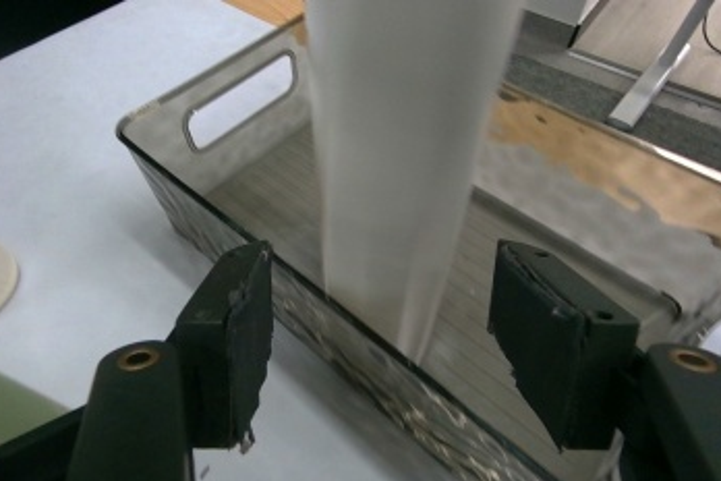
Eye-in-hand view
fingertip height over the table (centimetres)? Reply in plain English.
The fingertips are 12.1 centimetres off the table.

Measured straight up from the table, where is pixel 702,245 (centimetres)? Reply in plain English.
Relative to the table, the height of pixel 702,245 is 4.0 centimetres.

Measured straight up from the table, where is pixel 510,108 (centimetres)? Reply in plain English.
Measured up from the table, pixel 510,108 is at 6.4 centimetres.

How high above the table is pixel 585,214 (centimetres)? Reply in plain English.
Relative to the table, the height of pixel 585,214 is 2.3 centimetres.

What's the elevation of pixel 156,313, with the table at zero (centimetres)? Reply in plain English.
Pixel 156,313 is 0.0 centimetres above the table.

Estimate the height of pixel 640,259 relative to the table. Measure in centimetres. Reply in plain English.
Measured up from the table, pixel 640,259 is at 1.5 centimetres.

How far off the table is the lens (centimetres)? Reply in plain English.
The camera is 21.8 centimetres above the table.

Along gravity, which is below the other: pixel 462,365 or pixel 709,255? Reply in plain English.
Of pixel 462,365 and pixel 709,255, pixel 462,365 is lower.

